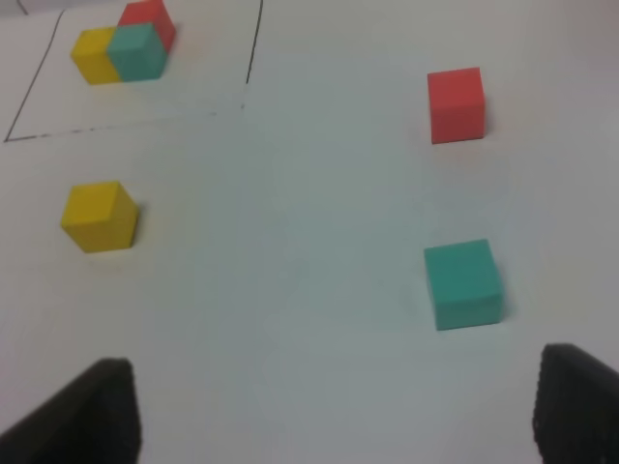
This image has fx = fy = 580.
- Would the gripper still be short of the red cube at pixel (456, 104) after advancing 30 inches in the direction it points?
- no
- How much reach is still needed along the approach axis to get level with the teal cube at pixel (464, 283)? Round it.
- approximately 22 centimeters
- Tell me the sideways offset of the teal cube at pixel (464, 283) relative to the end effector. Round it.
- right 9 centimeters
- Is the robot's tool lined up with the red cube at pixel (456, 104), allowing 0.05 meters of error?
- no
